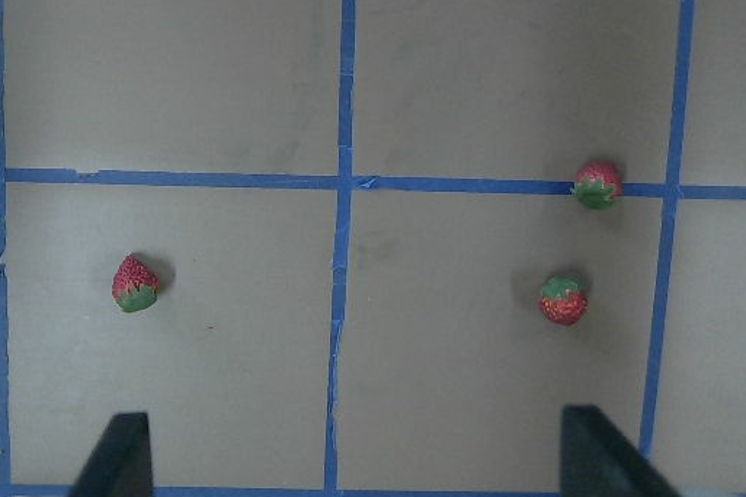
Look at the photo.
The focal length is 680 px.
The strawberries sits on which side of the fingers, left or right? Left, no doubt.
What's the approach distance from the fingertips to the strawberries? Something like 29.1 centimetres.
